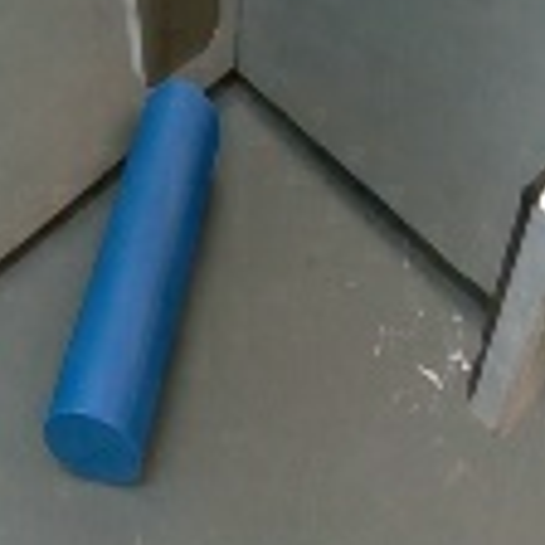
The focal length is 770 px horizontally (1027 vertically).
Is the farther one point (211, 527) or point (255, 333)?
point (255, 333)

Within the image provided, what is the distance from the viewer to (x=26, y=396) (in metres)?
0.338

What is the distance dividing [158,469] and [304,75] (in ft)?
0.602

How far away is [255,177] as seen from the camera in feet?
1.337

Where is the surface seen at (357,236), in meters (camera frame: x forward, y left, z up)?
(0.387, -0.043, 0.013)

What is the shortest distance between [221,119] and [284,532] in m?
0.193

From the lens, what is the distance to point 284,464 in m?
0.321

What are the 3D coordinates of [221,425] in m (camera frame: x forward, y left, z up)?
(0.331, 0.022, -0.051)

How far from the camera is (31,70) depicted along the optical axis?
37.7 cm

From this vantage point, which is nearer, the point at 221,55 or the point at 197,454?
the point at 197,454

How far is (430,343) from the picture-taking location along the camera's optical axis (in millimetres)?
353

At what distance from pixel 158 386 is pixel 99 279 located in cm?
4.3

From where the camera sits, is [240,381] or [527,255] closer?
[527,255]

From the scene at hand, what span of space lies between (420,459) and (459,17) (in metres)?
0.161

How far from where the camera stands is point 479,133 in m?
0.362

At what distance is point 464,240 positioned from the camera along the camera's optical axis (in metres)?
0.364

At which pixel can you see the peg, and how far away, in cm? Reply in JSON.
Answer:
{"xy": [133, 289], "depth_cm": 32.1}

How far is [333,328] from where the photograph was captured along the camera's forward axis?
35.7 centimetres
